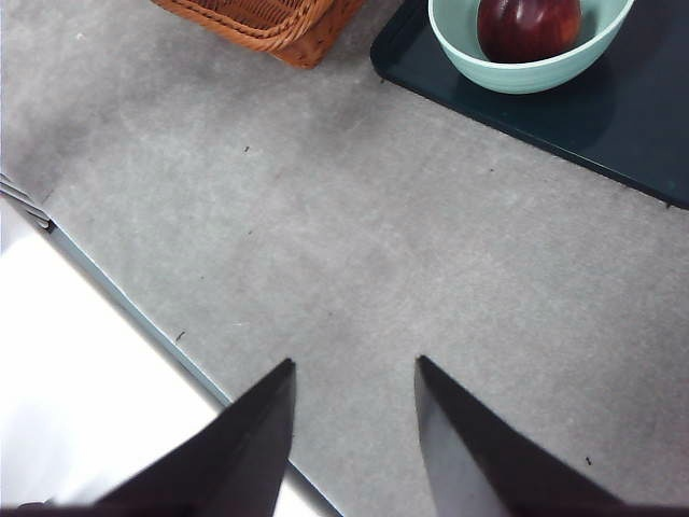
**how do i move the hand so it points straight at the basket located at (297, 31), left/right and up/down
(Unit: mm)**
You'd go 39 millimeters left and 96 millimeters up.

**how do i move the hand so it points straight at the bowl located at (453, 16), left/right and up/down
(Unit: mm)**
You'd go 67 millimeters right and 104 millimeters up.

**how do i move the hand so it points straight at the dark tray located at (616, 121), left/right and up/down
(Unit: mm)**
You'd go 163 millimeters right and 41 millimeters up.

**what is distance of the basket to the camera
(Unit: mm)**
It's roughly 344 millimeters from the lens.

